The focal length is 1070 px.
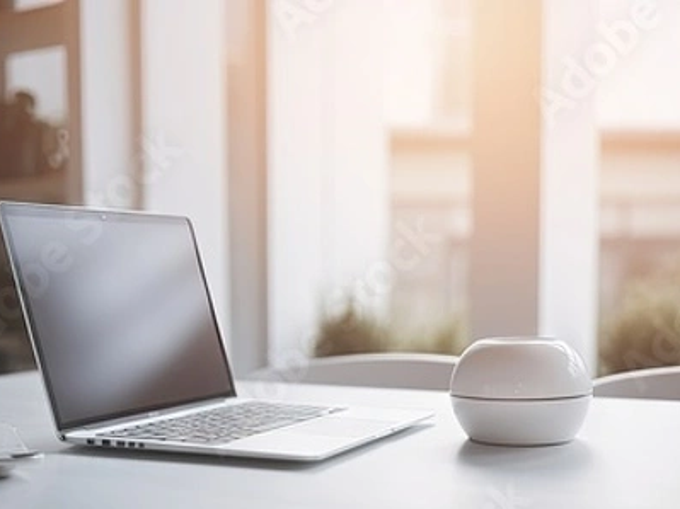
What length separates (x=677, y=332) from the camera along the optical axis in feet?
8.47

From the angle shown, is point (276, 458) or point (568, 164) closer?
point (276, 458)

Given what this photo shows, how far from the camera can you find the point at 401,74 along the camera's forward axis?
3370 mm

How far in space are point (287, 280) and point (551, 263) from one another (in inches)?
35.3

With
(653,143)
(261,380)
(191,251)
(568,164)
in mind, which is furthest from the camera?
(653,143)

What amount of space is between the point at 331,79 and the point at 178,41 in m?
0.50

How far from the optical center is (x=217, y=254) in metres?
3.06

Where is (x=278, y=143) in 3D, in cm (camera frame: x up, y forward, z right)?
(32, 310, -18)

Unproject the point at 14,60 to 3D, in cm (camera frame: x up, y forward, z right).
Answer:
(54, 300, -91)

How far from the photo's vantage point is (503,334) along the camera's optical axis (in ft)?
8.43

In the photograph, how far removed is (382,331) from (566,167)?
2.32ft

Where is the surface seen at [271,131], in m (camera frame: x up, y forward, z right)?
(0.35, 3.08, -0.20)

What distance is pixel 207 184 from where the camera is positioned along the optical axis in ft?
9.98

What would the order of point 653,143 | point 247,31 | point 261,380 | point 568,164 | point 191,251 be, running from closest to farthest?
point 191,251, point 261,380, point 568,164, point 247,31, point 653,143

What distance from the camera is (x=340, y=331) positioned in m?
2.97

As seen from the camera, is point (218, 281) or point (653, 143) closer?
point (218, 281)

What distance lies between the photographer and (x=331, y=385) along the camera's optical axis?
1.70m

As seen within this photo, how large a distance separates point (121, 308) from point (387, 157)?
246 centimetres

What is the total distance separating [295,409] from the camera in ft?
3.74

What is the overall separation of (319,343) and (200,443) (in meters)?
2.09

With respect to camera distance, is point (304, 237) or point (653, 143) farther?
point (653, 143)

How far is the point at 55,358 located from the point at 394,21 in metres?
2.41

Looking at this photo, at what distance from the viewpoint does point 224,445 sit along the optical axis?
0.91m
